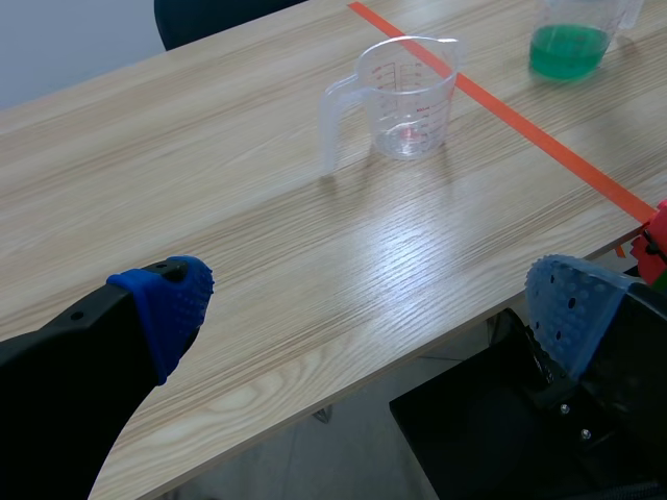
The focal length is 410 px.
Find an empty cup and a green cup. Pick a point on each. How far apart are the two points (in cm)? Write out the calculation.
Empty cup: pixel (403, 97), depth: about 33.7 cm
Green cup: pixel (569, 41), depth: about 41.7 cm
Difference across the image: about 20.5 cm
Depth difference = 41.7 - 33.7 = 8.0 cm
Straight-line distance = sqrt(difference across the image^2 + depth difference^2) = sqrt(20.5^2 + 8.0^2) = 22.0 cm
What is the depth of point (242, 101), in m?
0.509
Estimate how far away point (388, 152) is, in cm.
40.8
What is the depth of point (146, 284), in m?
0.085
